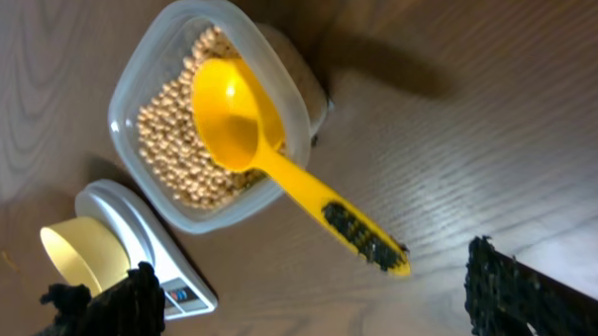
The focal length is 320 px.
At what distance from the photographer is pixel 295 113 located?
16.1 cm

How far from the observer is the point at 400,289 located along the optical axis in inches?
10.30

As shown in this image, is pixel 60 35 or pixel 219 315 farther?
pixel 219 315

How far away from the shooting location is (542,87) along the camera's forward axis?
161 mm

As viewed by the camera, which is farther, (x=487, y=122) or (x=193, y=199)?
(x=193, y=199)

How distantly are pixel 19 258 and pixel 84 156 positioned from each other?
706 millimetres

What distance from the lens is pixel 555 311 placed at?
61 millimetres

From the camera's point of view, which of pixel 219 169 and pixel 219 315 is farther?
pixel 219 315

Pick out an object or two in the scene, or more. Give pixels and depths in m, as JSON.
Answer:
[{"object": "table", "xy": [568, 253], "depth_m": 0.187}]

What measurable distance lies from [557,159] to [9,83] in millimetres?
644

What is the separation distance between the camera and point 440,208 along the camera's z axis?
0.216m

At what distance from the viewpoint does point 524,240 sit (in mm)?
196

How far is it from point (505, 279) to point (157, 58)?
0.207 meters

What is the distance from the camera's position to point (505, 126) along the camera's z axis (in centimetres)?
17.7

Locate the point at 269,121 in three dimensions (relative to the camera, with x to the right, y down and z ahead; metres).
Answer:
(-0.015, -0.025, 0.169)

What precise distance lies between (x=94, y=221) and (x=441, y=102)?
0.413 metres

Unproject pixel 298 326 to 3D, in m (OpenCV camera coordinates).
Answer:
(0.000, 0.177, 0.357)

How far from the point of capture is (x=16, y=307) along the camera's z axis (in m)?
0.998
